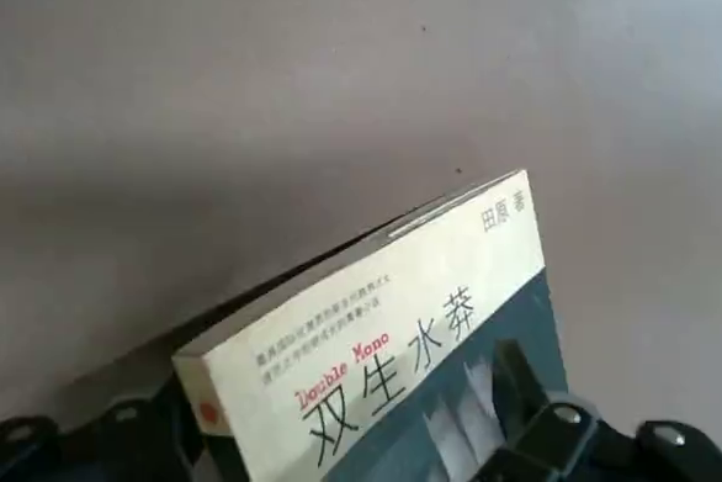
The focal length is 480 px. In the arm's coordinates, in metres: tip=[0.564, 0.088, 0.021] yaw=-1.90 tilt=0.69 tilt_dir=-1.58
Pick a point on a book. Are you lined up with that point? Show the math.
Book: at (402, 348)
Going straight down, the gripper lands at: (366, 348)
Error right in the image ~ 0.011 m
Error up in the image ~ -0.001 m
Image right, in the arm's axes = (cos(yaw), sin(yaw)) = (cos(-1.90), sin(-1.90)) = (-0.323, -0.946)
Image up, in the arm's axes = (-sin(yaw), cos(yaw)) = (0.946, -0.323)
Move = error right * image right + error up * image up = 0.011 * (-0.323, -0.946) + (-0.001) * (0.946, -0.323) = (-0.004, -0.010) m
Target = tip + move = (0.564, 0.088) + (-0.004, -0.010) = (0.560, 0.078) m
Distance to move = sqrt((-0.004)**2 + (-0.010)**2) = 0.011 m
Lined up (within 0.02 m)? 0.011 < 0.02, so yes
